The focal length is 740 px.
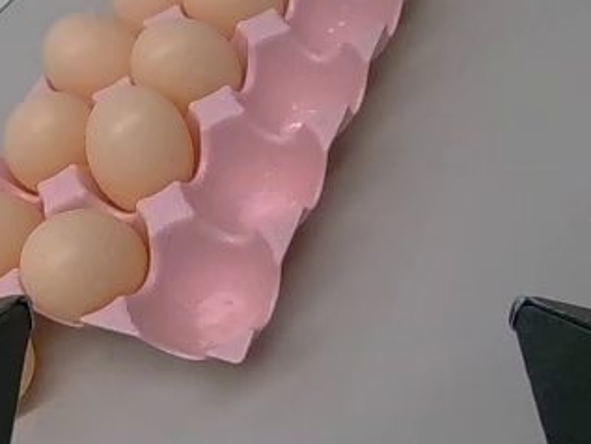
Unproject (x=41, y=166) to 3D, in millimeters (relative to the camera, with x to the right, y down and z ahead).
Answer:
(-93, -20, 264)

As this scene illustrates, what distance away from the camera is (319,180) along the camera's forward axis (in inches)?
9.69

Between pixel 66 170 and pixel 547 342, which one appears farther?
pixel 66 170

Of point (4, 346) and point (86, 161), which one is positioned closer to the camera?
point (4, 346)

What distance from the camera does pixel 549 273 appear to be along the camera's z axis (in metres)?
0.237

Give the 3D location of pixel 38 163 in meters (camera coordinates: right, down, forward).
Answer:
(-0.095, -0.022, 0.264)

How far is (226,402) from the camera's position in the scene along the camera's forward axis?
226 mm

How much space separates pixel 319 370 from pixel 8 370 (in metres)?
0.148

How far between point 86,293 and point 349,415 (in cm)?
8.9

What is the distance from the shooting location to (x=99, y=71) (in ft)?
0.944

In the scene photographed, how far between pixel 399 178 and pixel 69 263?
0.121m

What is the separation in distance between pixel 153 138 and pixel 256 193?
42mm

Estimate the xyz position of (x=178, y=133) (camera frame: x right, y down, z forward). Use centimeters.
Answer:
(-4.1, -3.1, 25.8)

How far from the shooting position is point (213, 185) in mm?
261

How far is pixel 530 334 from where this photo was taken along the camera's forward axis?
0.344 feet

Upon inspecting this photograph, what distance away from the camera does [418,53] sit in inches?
12.34

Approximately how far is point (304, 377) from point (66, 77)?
0.507 ft

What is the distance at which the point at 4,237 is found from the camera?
0.245 metres

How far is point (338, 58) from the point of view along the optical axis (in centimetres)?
28.0

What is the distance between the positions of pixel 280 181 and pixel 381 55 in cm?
8.6

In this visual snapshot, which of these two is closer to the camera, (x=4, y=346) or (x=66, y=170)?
(x=4, y=346)
